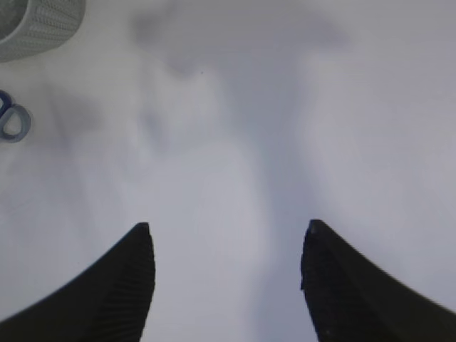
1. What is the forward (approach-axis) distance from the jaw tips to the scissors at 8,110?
21.0 cm
